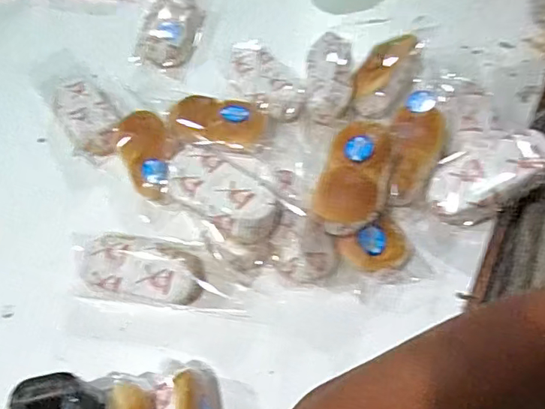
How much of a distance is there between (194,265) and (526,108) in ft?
1.744

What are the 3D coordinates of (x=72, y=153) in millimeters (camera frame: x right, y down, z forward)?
(-281, -71, 699)

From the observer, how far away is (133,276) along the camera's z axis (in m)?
0.566

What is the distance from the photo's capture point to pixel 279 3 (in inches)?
35.77

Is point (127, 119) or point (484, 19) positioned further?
point (484, 19)

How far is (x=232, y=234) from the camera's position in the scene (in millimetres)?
555

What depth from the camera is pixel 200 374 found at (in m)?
0.510

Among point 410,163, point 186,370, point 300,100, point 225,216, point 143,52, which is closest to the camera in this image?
point 186,370

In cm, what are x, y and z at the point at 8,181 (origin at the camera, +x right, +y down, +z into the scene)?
(-37.7, -3.2, 69.9)

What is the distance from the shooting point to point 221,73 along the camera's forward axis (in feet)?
2.637

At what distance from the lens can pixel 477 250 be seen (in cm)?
63.6

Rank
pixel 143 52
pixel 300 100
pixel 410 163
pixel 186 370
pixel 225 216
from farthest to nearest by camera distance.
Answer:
pixel 143 52, pixel 300 100, pixel 410 163, pixel 225 216, pixel 186 370

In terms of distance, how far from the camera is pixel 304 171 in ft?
2.183

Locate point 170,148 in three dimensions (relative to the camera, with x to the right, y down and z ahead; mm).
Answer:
(-138, -73, 680)

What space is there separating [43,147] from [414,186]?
52.2 centimetres

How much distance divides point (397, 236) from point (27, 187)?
0.507 meters

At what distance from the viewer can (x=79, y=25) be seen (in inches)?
33.75

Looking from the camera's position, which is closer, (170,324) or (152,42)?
(170,324)

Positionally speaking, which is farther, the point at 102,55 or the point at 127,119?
the point at 102,55

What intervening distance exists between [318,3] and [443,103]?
31.2 centimetres

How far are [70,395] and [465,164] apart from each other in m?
0.505

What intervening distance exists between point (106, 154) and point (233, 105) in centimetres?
19.2

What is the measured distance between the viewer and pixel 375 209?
1.893 feet
